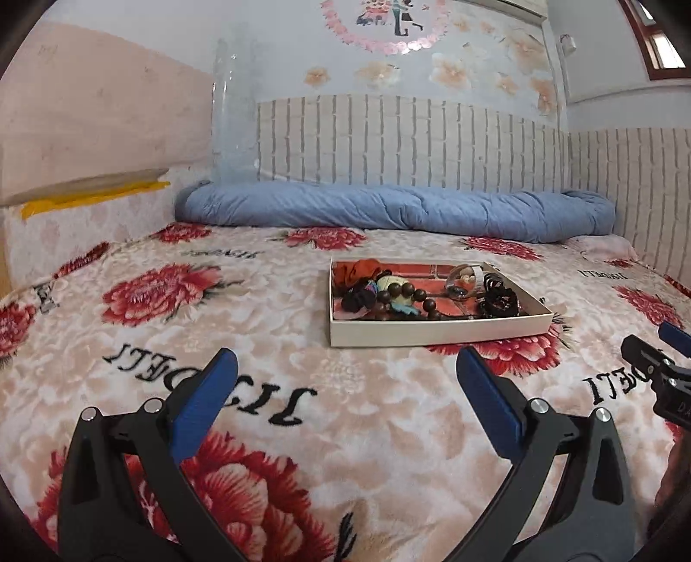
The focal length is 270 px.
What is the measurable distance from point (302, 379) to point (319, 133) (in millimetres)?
1281

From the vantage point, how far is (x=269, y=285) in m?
0.465

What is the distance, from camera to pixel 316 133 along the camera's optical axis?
4.018 ft

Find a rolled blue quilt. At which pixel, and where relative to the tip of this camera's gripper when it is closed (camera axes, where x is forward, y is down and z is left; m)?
(389, 210), offset (0.781, -0.263, -0.154)

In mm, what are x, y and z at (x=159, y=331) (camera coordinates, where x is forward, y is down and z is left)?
(301, 78, 259)

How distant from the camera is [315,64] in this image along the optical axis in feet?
3.546

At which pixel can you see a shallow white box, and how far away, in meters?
(432,334), 0.295 meters

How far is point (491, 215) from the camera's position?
0.876 meters

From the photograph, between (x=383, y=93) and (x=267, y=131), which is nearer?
(x=383, y=93)

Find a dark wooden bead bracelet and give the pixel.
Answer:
[415,298]

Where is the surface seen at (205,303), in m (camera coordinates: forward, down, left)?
(0.383, 0.044, 0.223)

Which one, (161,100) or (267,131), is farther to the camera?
(267,131)

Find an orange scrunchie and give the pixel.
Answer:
[361,270]

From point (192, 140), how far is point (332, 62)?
0.815m

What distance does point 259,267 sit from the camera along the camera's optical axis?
550 millimetres

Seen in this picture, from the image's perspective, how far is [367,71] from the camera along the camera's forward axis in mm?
1081

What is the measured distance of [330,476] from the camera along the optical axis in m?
0.150

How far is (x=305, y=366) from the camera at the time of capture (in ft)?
0.886

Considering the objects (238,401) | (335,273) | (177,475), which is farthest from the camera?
(335,273)

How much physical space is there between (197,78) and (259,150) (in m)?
0.552

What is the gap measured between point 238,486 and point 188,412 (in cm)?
12.2
